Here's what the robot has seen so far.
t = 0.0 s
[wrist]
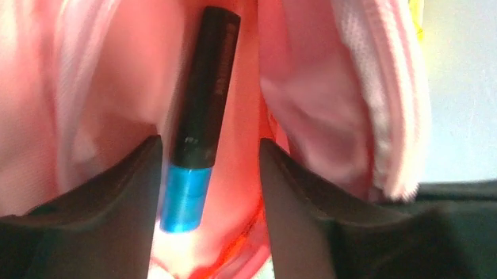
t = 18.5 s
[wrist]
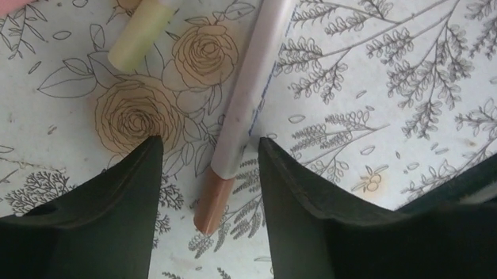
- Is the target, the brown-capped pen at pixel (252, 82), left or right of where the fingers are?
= right
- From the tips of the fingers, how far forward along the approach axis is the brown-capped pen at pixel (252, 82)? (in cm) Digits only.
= 1.6
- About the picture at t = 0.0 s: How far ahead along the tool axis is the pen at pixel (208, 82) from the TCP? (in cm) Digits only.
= 1.9
